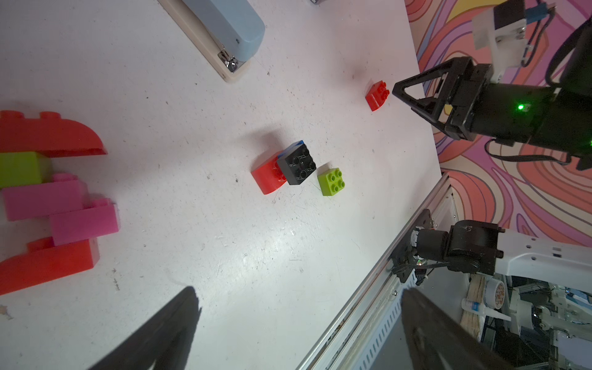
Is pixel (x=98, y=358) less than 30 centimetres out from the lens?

Yes

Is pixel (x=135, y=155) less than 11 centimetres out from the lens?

No

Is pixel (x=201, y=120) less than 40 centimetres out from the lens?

Yes

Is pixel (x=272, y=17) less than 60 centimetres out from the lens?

Yes

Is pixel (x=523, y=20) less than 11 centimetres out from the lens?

No

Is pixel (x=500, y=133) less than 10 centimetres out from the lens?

No

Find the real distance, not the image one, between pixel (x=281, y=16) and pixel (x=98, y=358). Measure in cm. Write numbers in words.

Thirty-nine centimetres

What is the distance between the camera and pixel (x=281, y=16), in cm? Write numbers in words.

Twenty-nine centimetres

